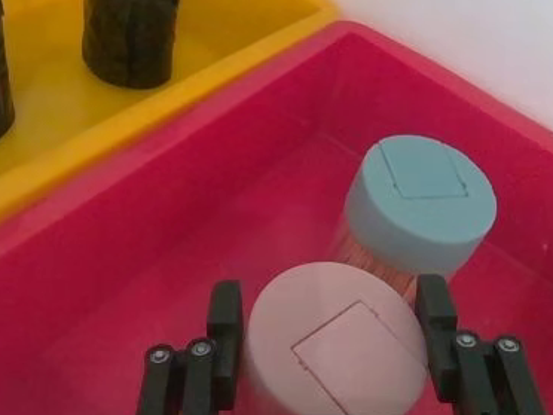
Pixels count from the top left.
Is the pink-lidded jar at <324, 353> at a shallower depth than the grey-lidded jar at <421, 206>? Yes
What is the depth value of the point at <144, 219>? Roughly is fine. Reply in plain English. Approximately 0.21 m.
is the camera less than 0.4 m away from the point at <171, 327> Yes
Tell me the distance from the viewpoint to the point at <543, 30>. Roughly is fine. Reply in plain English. Somewhere near 0.25 m.
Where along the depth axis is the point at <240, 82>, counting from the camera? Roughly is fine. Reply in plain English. The point at <240, 82> sits about 0.23 m away.
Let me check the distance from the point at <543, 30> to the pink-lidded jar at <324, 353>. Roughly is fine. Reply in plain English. My estimate is 0.19 m.
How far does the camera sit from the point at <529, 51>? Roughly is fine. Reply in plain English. I'd say 0.26 m.
